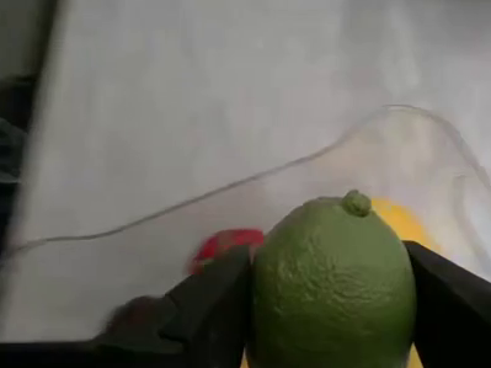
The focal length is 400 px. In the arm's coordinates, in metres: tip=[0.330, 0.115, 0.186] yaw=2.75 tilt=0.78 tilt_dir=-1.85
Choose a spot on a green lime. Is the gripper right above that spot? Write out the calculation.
Green lime: pixel (334, 296)
Spot straight below the gripper: (322, 260)
Error right in the image ~ 0.002 m
Error up in the image ~ -0.013 m
Image right, in the arm's axes = (cos(yaw), sin(yaw)) = (cos(2.75), sin(2.75)) = (-0.924, 0.382)
Image up, in the arm's axes = (-sin(yaw), cos(yaw)) = (-0.382, -0.924)
Move = error right * image right + error up * image up = 0.002 * (-0.924, 0.382) + (-0.013) * (-0.382, -0.924) = (0.003, 0.013) m
Goal = tip + move = (0.330, 0.115) + (0.003, 0.013) = (0.333, 0.128) m
Distance to move = sqrt(0.003**2 + 0.013**2) = 0.013 m
Lined up (within 0.02 m)? 0.013 < 0.02, so yes
